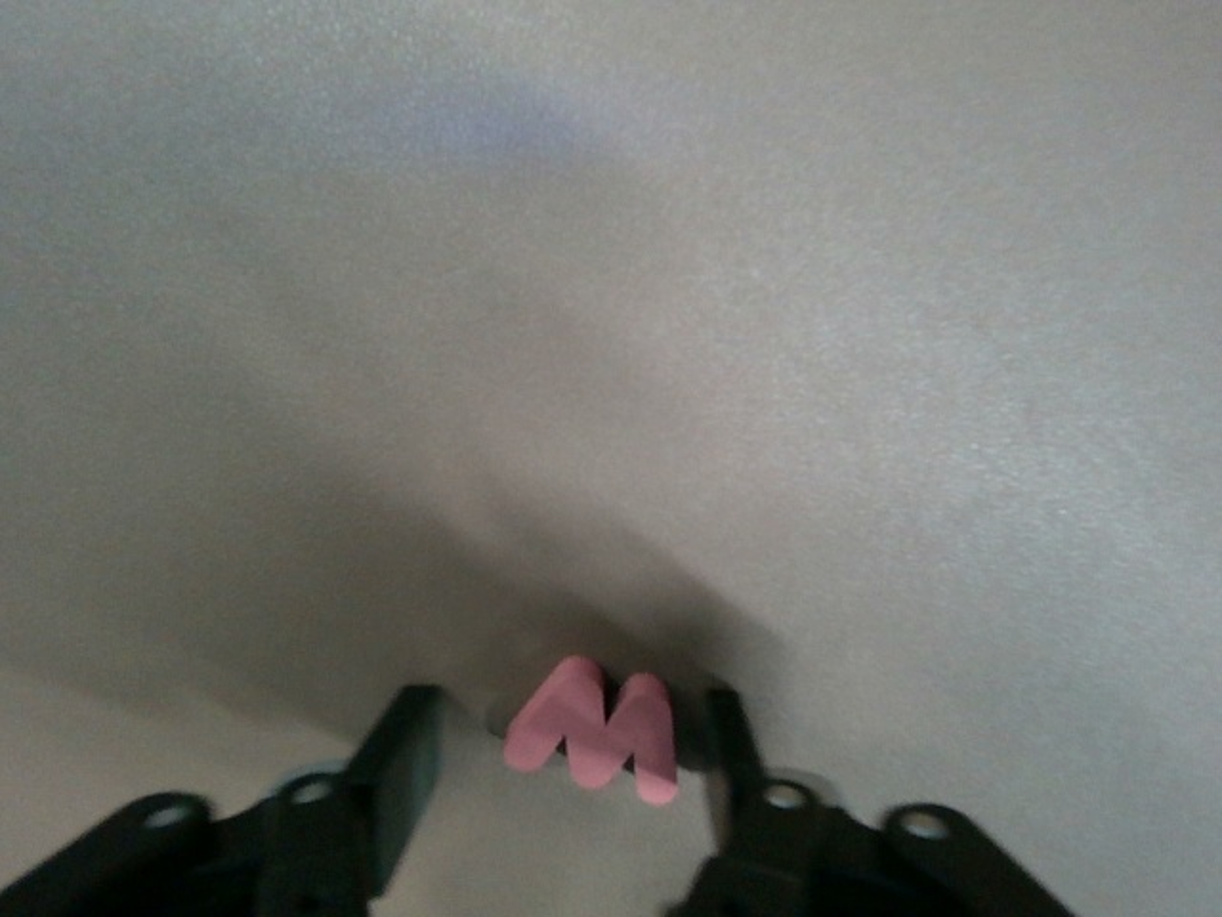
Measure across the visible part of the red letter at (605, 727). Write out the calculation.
Actual size ≈ 2.9 cm
Edges: (523, 707), (676, 745)
Apparent size = √((676 − 523)² + (745 − 707)²) = 158 px
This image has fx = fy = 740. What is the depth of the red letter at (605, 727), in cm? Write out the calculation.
Distance = focal length × actual size / apparent size = 740 × 2.9 / 158 = 13.6 cm
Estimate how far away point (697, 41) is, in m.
0.120
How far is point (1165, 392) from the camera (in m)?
0.133
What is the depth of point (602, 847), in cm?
15.7
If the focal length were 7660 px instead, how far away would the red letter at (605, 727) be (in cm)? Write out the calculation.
Distance = focal length × actual size / apparent size = 7660 × 2.9 / 158 = 140.6 cm
